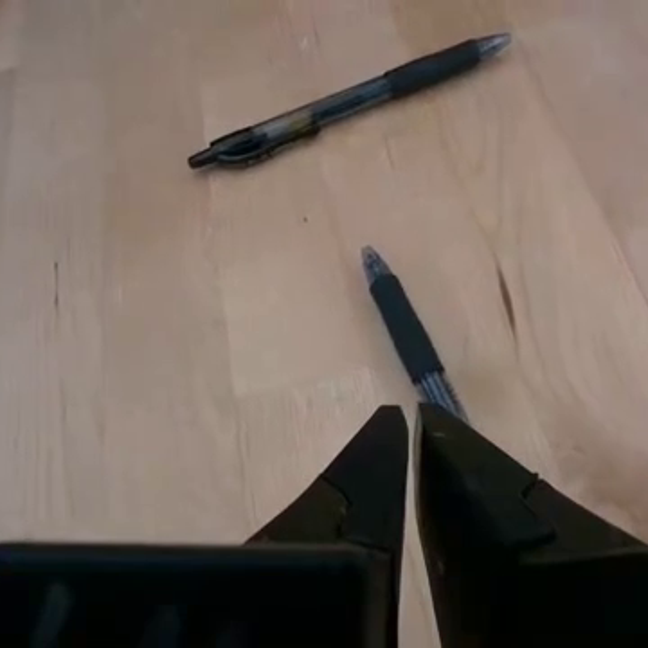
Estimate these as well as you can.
- fingertips—the black pen located at (240, 150) distance in cm? Answer in JSON.
- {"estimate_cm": 16.9}
- How far must the fingertips go to be at the rubber grip located at (404, 324) in cm? Answer in JSON.
- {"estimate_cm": 8.7}
